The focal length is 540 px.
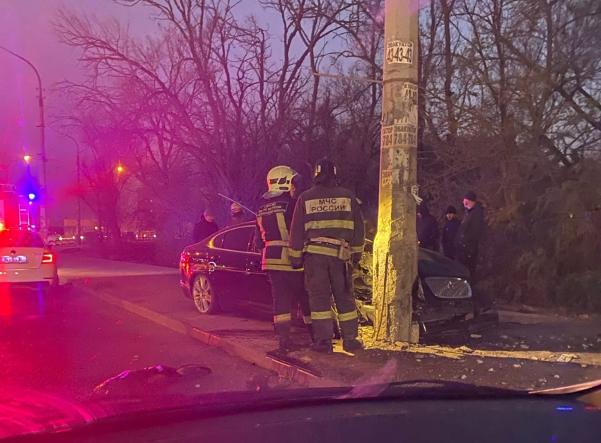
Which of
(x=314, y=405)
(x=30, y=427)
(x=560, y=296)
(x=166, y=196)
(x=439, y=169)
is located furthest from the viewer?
(x=166, y=196)

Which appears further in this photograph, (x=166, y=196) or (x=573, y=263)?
(x=166, y=196)

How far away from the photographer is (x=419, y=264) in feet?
20.2

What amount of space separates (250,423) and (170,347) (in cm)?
423

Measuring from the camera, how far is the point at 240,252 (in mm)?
7527

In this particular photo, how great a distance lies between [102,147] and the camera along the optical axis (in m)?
17.8

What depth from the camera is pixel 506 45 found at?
33.6ft

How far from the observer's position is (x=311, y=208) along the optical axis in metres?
5.26

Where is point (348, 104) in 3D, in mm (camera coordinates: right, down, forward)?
(1618, -3896, 17891)

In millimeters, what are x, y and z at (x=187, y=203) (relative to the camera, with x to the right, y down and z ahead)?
(-4572, -717, 21719)

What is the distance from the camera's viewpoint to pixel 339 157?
17297mm

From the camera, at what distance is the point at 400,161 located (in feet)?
17.9

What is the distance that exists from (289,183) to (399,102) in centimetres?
142

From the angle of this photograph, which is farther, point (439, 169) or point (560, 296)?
point (439, 169)

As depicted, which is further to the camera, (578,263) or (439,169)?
(439,169)

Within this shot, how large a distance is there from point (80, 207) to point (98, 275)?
31.7 metres

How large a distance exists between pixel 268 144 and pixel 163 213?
9.03m

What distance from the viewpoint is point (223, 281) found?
25.4 ft

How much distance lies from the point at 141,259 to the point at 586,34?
748 inches

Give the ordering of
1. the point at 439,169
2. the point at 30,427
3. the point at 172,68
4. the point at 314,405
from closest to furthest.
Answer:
the point at 30,427 < the point at 314,405 < the point at 439,169 < the point at 172,68

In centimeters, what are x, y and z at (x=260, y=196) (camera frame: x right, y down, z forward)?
(-126, -78, 1691)

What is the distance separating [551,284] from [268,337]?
483cm

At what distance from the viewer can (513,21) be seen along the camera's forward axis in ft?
33.7
